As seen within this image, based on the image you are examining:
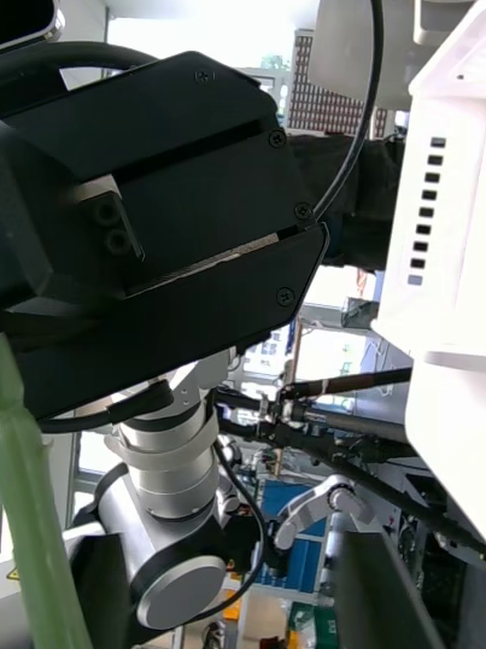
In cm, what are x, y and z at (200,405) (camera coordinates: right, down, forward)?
(-3.1, 5.8, 34.1)

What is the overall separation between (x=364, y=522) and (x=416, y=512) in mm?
1297

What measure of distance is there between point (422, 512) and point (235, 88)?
139.7 cm

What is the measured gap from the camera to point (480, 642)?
1.928 metres

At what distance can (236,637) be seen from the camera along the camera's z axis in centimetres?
498.0

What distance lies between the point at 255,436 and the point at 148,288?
104.2 centimetres

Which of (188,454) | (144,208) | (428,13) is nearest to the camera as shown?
(144,208)

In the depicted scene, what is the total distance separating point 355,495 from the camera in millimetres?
2384

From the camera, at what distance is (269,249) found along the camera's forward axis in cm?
11.6

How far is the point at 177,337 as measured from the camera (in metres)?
0.113

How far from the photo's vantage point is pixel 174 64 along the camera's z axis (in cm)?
10.6

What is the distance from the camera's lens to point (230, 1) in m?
3.812

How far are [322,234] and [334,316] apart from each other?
15.603 feet

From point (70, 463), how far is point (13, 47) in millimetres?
5347

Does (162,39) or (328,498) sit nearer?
(328,498)

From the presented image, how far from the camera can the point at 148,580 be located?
360 millimetres

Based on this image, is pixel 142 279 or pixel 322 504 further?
pixel 322 504

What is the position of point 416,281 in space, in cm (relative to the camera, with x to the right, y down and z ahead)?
(25.8, -6.4, 71.6)

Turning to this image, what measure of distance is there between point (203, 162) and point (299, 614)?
539.8 centimetres

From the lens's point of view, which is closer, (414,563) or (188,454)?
(188,454)

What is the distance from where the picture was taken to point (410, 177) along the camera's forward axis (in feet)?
2.294

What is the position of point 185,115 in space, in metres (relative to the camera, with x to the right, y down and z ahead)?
(-0.013, -0.048, 0.107)

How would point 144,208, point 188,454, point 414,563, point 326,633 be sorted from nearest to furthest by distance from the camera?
point 144,208 → point 188,454 → point 414,563 → point 326,633
